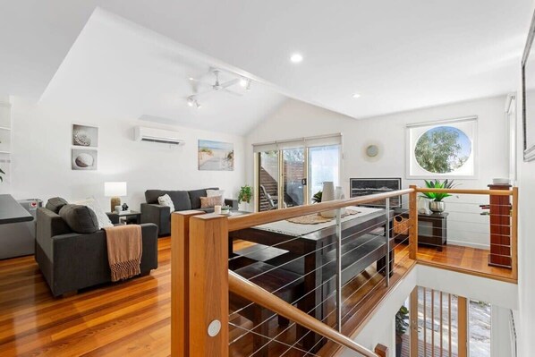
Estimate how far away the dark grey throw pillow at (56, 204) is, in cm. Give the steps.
Edges: (44, 207), (67, 202)
Real span ≈ 28.0 cm
Span in pixels = √((67 - 44)² + (207 - 202)²) = 24 px
Focal length ≈ 260 px
Distance from the camera = focal length · real span / span in pixels = 260 · 28.0 / 24 = 303.3 cm
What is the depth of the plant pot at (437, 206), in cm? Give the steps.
Edges: (428, 206), (445, 206)
Real span ≈ 24.0 cm
Span in pixels = 445 - 428 = 17 px
Distance from the camera = focal length · real span / span in pixels = 260 · 24.0 / 17 = 367.1 cm
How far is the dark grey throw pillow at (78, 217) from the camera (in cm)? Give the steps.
Edges: (58, 215), (96, 215)
Real span ≈ 35.7 cm
Span in pixels = 96 - 58 = 38 px
Distance from the camera = focal length · real span / span in pixels = 260 · 35.7 / 38 = 244.3 cm
